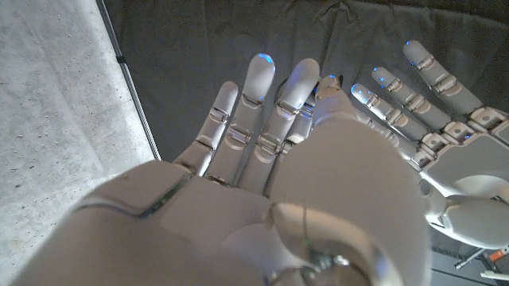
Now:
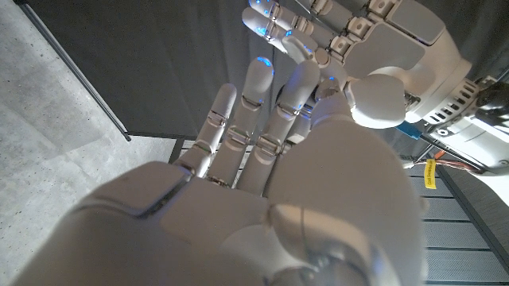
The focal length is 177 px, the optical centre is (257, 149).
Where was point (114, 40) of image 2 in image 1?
[176, 94]
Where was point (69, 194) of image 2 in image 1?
hidden
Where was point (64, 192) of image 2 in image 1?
hidden
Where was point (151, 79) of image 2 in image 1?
[196, 127]
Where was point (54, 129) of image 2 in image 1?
[107, 154]
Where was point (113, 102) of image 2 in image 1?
[159, 139]
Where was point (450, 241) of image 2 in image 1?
out of view
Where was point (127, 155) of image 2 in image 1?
hidden
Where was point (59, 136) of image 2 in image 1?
[108, 160]
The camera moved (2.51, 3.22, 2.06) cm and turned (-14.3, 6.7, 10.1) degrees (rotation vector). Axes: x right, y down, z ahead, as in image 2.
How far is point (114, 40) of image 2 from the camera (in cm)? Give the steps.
Match in image 1: (176, 94)
Lens distortion: small, but non-square pixels can throw off triangulation
Depth by eye ≈ 61.4 cm
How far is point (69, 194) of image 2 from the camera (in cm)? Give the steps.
Match in image 1: hidden, so can't triangulate
Depth by eye ≈ 76.9 cm
